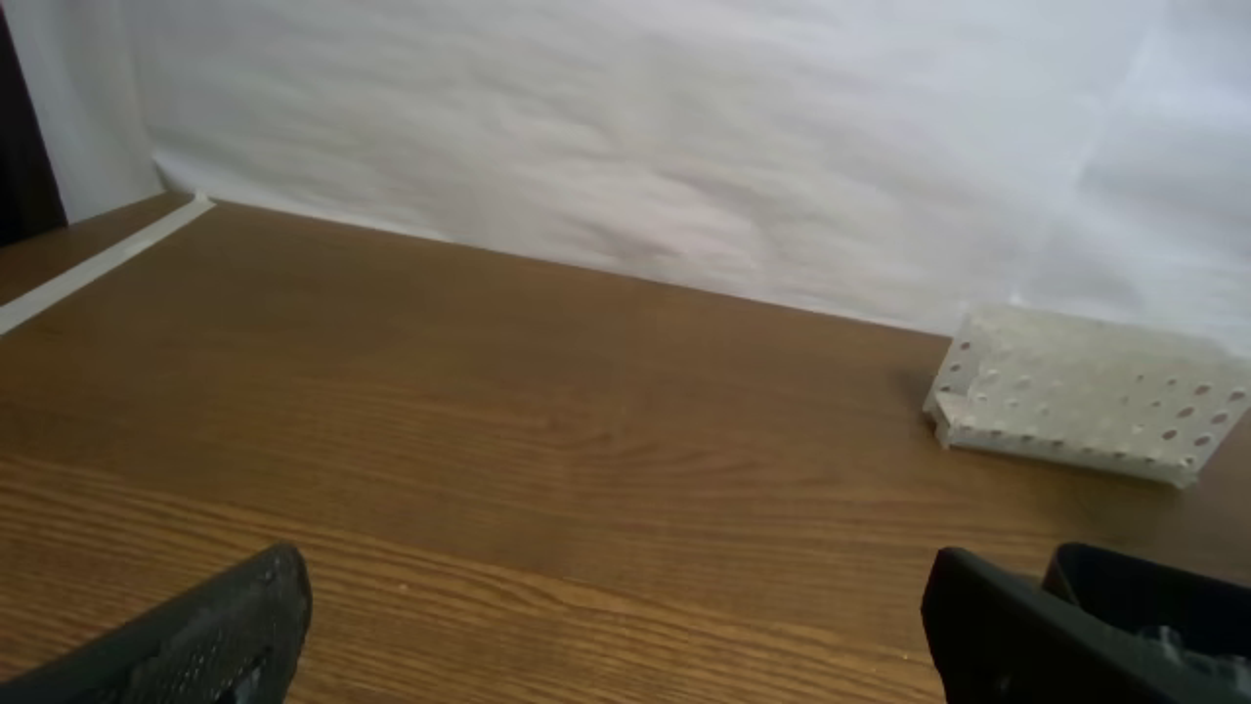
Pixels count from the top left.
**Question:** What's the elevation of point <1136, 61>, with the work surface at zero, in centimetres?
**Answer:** 25.3 centimetres

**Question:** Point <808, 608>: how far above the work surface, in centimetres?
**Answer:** 0.0 centimetres

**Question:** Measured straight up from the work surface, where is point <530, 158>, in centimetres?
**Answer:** 9.9 centimetres

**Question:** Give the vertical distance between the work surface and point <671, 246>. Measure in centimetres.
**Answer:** 3.7 centimetres

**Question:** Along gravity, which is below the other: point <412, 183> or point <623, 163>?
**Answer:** Point <412, 183>

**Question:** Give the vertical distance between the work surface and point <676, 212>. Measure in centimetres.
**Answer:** 7.2 centimetres

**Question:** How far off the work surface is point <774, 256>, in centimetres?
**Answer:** 4.6 centimetres

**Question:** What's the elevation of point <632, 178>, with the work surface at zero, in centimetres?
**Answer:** 9.7 centimetres

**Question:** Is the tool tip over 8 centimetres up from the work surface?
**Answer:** Yep

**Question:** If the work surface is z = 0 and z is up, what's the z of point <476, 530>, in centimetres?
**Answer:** 0.0 centimetres

